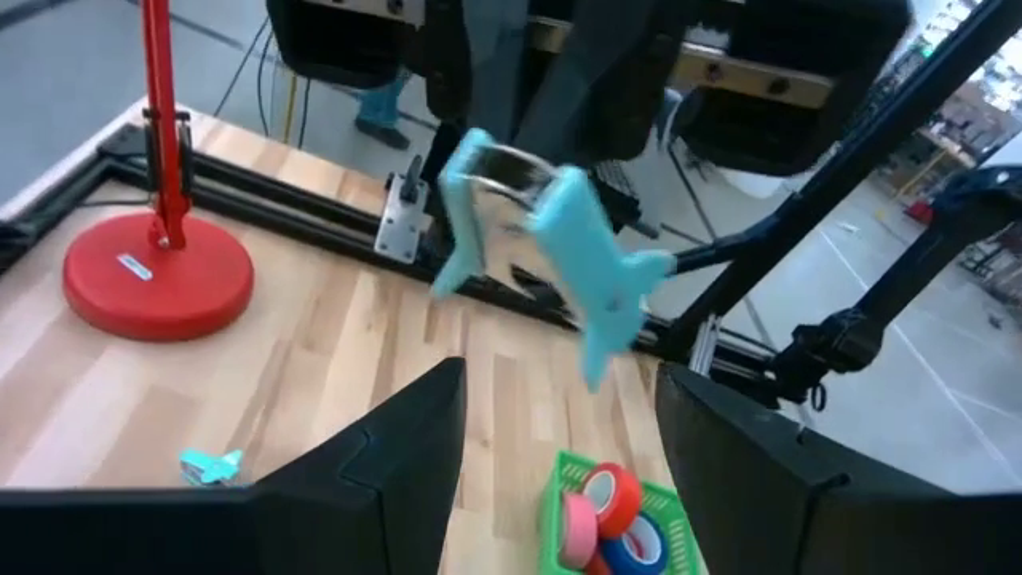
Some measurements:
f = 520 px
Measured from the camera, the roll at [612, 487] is 47.1 cm away.
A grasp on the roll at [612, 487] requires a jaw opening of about 4.5 cm.
